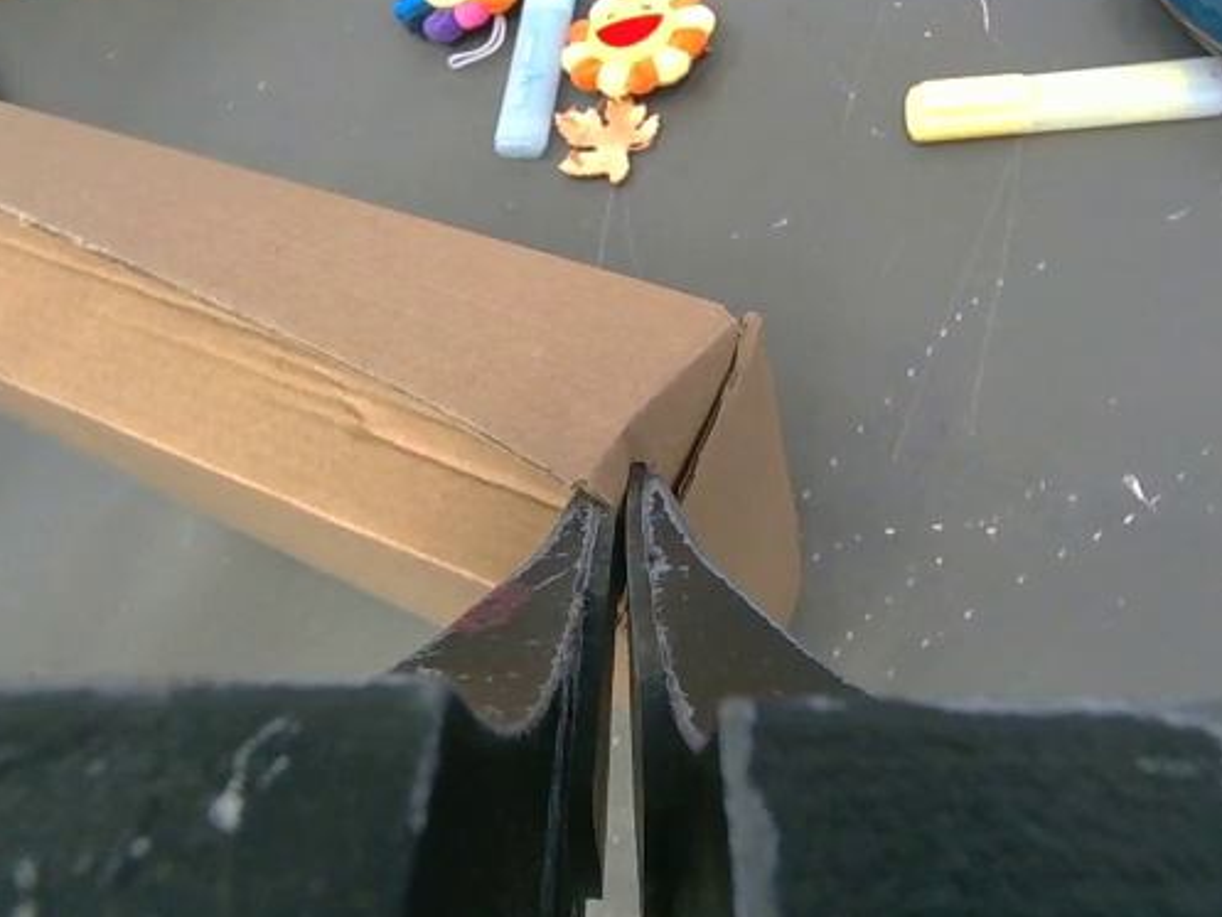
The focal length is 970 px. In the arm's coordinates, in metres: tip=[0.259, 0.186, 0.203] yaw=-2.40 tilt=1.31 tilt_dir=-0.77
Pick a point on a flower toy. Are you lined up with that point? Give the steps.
Flower toy: pixel (640, 38)
Spot straight below the gripper: (625, 495)
Gap right in the image ≈ -0.036 m
Gap up in the image ≈ 0.254 m
Image right, in the arm's axes = (cos(yaw), sin(yaw)) = (cos(-2.40), sin(-2.40)) = (-0.737, -0.675)
Image up, in the arm's axes = (-sin(yaw), cos(yaw)) = (0.675, -0.737)
Move = gap right × image right + gap up × image up = -0.036 × (-0.737, -0.675) + 0.254 × (0.675, -0.737) = (0.198, -0.163) m
Goal = tip + move = (0.259, 0.186) + (0.198, -0.163) = (0.457, 0.023) m
Distance to move = √(0.198² + (-0.163)²) = 0.256 m
Lined up (within 0.02 m)? 0.256 ≥ 0.02, so no
